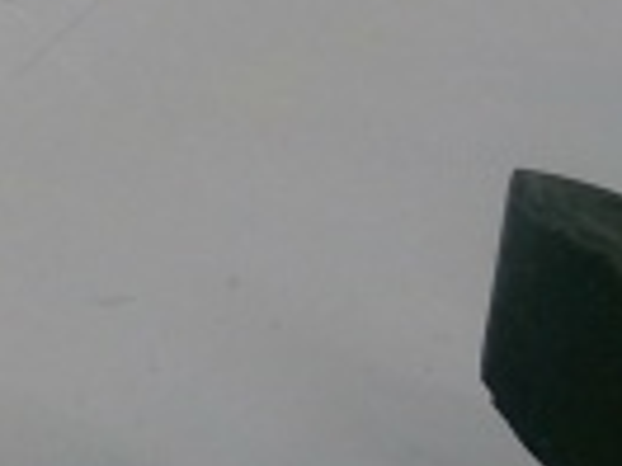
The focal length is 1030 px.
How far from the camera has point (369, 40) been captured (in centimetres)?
23.6

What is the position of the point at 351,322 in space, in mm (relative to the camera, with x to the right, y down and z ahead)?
(6, 15, 173)

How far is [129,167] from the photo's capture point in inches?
8.04

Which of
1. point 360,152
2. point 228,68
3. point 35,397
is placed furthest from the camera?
point 228,68

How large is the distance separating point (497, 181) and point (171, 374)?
74 mm

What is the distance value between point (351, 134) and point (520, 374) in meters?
0.113

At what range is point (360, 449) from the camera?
0.155m

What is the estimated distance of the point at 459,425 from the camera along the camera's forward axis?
0.158 metres

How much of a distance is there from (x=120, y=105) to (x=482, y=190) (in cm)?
7.8

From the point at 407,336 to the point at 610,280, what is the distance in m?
0.084

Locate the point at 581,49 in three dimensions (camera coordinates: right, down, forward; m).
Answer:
(0.056, -0.039, 0.231)

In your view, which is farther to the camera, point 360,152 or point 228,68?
point 228,68

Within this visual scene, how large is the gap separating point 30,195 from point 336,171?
0.198 ft

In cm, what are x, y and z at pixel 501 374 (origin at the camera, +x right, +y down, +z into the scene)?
(1.8, 1.4, 10.6)

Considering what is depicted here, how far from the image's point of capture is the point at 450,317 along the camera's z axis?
17.4 cm

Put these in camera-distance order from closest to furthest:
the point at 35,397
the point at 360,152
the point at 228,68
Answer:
the point at 35,397 → the point at 360,152 → the point at 228,68

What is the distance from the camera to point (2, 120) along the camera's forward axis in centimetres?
21.7

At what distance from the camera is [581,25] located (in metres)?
0.239

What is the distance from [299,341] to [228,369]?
13 mm

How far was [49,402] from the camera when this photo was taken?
0.160 meters

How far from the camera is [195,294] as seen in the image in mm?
178

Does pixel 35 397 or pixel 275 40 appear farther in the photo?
pixel 275 40
